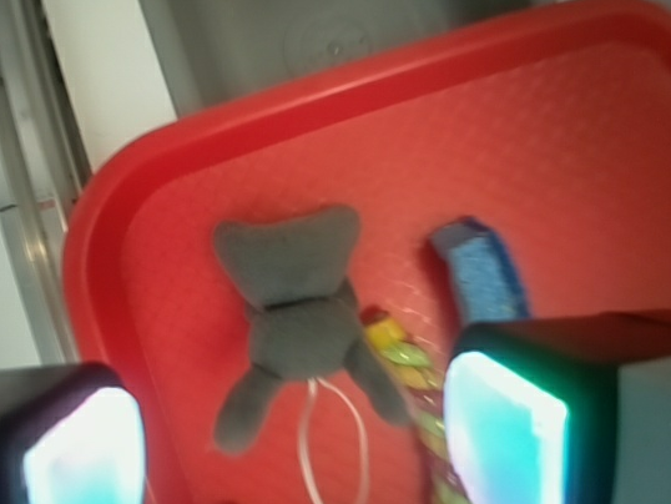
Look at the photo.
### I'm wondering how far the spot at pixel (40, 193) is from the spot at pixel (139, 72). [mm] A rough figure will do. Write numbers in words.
Sixty-five millimetres

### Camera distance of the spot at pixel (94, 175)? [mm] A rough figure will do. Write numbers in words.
One hundred forty-seven millimetres

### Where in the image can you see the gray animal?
(289, 324)

